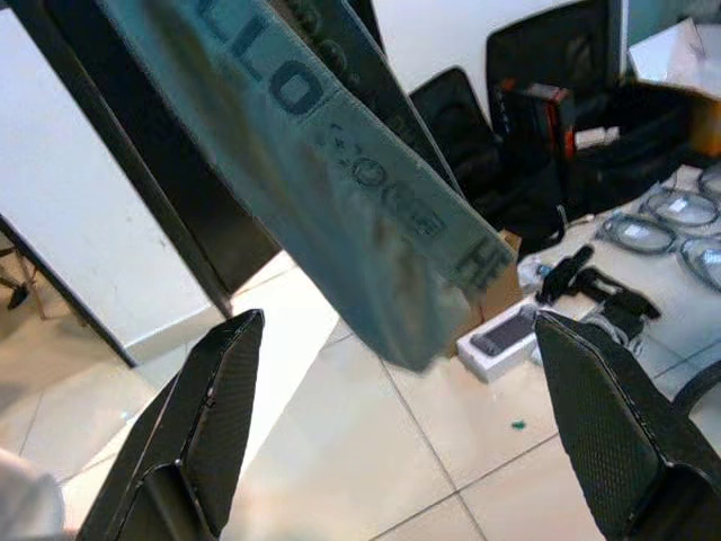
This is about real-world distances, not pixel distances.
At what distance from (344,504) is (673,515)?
938 mm

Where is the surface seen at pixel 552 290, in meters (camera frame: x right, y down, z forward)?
(0.445, 0.055, 1.056)

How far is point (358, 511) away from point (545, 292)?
0.621 m

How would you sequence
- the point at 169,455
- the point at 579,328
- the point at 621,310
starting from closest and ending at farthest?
the point at 169,455
the point at 579,328
the point at 621,310

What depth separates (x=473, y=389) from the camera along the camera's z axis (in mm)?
1004

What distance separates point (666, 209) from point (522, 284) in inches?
18.04

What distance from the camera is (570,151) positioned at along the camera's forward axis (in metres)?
1.173

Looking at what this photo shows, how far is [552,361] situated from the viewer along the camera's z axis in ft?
0.340

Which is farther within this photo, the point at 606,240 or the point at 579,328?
the point at 606,240

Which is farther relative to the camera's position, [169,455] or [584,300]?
[584,300]

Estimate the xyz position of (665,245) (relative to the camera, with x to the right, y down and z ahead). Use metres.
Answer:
(0.732, -0.051, 1.093)

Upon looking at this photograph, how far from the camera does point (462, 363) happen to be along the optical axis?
105.9 cm

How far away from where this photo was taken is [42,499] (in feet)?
2.230

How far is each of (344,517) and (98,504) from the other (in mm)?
928

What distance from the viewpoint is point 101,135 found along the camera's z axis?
3.616 feet

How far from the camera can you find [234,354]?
8.9cm

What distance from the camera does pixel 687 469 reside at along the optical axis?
64 mm

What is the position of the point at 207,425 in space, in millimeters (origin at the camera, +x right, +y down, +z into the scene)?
(-25, 26, 75)

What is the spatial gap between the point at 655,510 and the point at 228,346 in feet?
0.250

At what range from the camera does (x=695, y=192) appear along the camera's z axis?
1188 mm

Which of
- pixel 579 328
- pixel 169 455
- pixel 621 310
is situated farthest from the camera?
pixel 621 310

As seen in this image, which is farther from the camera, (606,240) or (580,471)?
(606,240)

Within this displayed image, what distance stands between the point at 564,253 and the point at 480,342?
0.364 m
